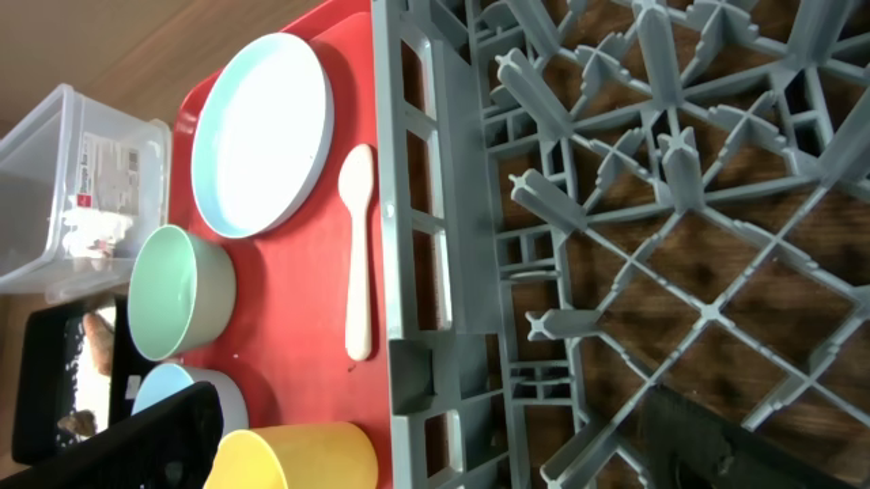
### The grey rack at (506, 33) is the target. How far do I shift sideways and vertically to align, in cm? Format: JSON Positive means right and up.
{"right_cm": 4.4, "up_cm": 7.7}

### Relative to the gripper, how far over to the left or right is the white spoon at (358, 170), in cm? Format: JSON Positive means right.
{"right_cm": -5.5}

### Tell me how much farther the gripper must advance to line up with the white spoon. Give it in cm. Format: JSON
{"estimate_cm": 24.8}

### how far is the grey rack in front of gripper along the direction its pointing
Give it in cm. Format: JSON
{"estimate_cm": 22.2}

